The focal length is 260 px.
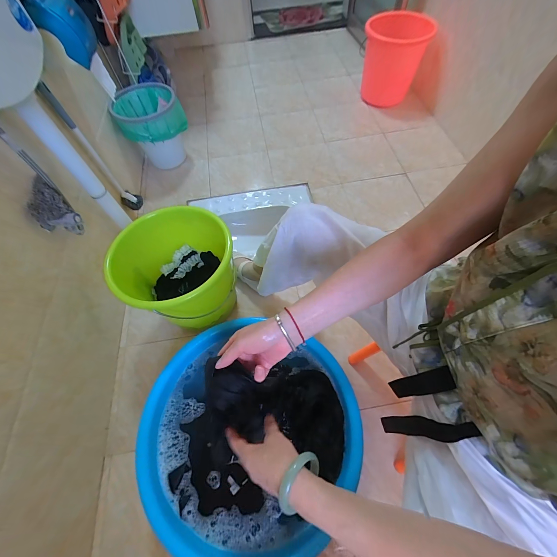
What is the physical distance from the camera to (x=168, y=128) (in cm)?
103.8

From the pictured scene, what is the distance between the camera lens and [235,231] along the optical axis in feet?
3.848

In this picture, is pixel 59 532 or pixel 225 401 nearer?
pixel 225 401

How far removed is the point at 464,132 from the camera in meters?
1.181

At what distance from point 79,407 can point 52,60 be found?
3.084ft

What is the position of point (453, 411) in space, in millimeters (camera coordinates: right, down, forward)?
(243, 184, 354)

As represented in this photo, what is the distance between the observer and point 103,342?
30.39 inches

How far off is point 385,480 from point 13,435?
82.3 centimetres

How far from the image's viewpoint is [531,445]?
9.06 inches

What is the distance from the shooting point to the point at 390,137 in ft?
4.293

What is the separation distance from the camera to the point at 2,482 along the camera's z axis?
0.457 meters

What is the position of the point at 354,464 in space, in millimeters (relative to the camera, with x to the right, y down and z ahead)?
(157, 384, 528)

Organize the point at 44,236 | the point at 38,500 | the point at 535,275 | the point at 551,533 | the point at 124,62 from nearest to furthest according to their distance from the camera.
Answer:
the point at 535,275 → the point at 551,533 → the point at 38,500 → the point at 44,236 → the point at 124,62

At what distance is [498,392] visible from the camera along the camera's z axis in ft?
0.819

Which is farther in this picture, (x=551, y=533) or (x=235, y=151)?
(x=235, y=151)

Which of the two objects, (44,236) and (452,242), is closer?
(452,242)

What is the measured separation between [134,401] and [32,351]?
0.326 meters

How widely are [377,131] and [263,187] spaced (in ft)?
2.317

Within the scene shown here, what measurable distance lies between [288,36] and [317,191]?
1569 millimetres

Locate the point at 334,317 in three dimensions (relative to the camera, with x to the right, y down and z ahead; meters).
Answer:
(0.081, 0.057, 0.369)

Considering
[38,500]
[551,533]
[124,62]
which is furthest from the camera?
[124,62]

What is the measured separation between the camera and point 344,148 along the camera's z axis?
50.20 inches

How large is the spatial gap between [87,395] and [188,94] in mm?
1329
